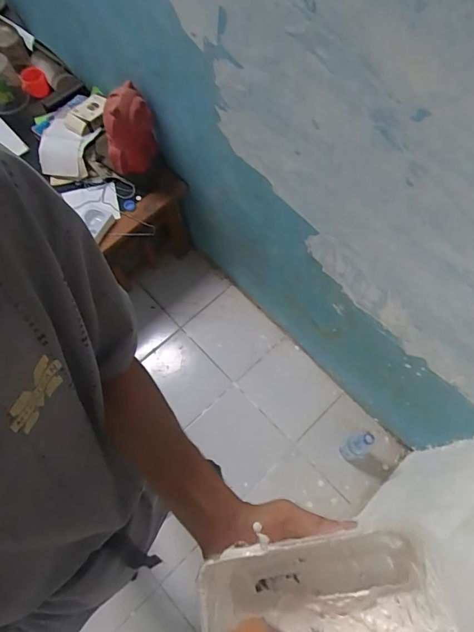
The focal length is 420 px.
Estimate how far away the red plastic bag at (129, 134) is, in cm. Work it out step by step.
Opposite edges: (126, 80), (139, 175)
True span ≈ 26.1 cm
Span in the image = √((139 − 126)² + (175 − 80)²) = 96 px
Distance from the camera = focal length × true span / span in the image = 420 × 26.1 / 96 = 114.2 cm
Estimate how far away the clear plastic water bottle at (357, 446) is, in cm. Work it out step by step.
Opposite edges: (369, 432), (345, 459)
True span ≈ 11.2 cm
Span in the image = √((369 − 345)² + (459 − 432)²) = 36 px
Distance from the camera = focal length × true span / span in the image = 420 × 11.2 / 36 = 130.7 cm
